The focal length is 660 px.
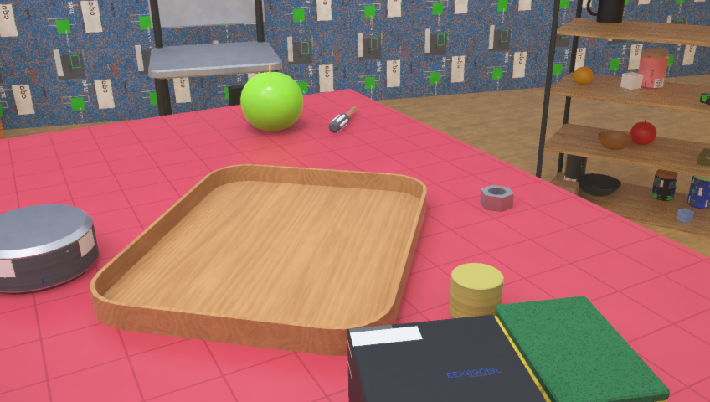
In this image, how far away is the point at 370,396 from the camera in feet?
0.894

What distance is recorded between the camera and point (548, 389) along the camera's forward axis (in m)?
0.332

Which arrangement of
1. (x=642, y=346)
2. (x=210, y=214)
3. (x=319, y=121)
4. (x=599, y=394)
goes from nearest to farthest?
(x=599, y=394) → (x=642, y=346) → (x=210, y=214) → (x=319, y=121)

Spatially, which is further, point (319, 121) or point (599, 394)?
point (319, 121)

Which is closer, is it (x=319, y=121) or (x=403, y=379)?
(x=403, y=379)

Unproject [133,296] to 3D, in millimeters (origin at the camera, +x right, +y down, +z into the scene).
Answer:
(-152, 65, 456)

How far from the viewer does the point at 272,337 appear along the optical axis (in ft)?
1.315

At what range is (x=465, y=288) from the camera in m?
0.415

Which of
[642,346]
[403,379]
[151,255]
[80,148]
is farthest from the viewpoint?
[80,148]

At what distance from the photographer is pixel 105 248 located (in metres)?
0.527

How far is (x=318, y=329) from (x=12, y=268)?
22.2 cm

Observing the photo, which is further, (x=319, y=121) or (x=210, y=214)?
(x=319, y=121)

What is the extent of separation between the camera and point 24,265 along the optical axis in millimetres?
453

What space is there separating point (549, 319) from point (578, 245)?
153 mm

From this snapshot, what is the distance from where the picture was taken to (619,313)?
434 mm

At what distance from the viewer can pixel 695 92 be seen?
2079 mm

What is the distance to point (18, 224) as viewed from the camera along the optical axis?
0.488m

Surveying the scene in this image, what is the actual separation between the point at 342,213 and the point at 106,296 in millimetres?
206

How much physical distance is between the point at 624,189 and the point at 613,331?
2124 millimetres

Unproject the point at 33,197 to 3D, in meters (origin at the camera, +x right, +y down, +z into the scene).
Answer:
(-0.301, -0.004, 0.622)

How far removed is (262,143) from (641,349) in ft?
1.566

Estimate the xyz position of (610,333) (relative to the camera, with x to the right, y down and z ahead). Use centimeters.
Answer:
(14.4, 7.5, 37.3)

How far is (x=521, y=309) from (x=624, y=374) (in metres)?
0.072
